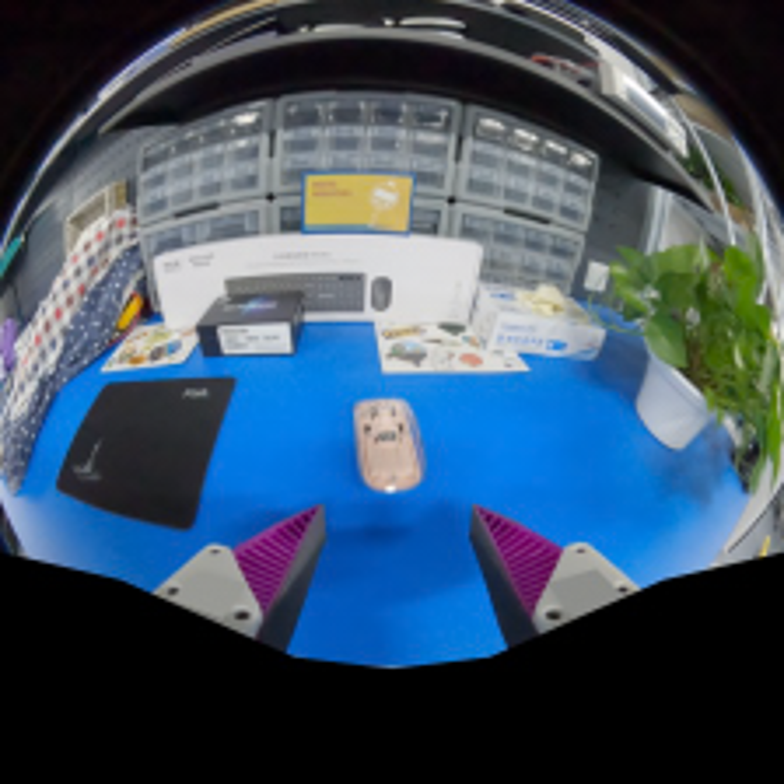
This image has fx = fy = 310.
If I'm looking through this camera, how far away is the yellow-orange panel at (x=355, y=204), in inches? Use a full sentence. The yellow-orange panel at (x=355, y=204) appears at a camera distance of 14.1 inches.
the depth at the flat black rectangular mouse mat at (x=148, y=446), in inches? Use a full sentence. The z-distance from the camera to the flat black rectangular mouse mat at (x=148, y=446) is 9.8 inches.
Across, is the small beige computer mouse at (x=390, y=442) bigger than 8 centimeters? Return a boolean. False
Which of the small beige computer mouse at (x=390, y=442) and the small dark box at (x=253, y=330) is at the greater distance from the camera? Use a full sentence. From the camera's viewpoint, the farther of the small beige computer mouse at (x=390, y=442) and the small dark box at (x=253, y=330) is the small dark box.
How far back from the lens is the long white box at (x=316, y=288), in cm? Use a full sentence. The range from the camera to the long white box at (x=316, y=288) is 43.2 centimeters.
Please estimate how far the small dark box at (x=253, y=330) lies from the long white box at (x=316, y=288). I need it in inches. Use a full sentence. distance from the small dark box at (x=253, y=330) to the long white box at (x=316, y=288) is roughly 4.7 inches
